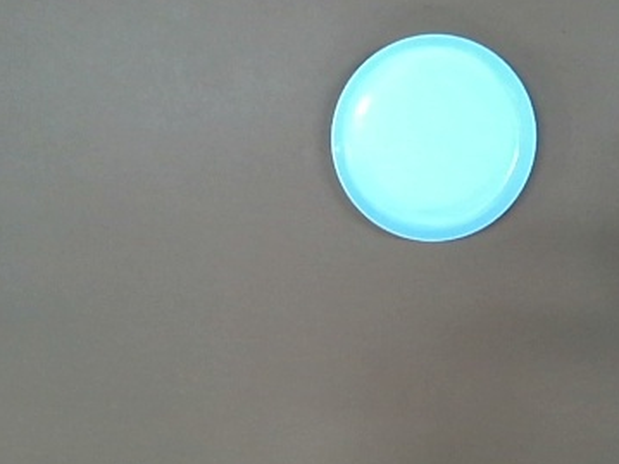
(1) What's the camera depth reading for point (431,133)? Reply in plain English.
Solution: I'd estimate 24.1 in.
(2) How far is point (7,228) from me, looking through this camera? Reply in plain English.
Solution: 27.3 in.
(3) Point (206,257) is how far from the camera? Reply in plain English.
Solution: Its depth is about 26.3 in.
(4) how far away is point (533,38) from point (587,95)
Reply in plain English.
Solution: About 2.8 in.
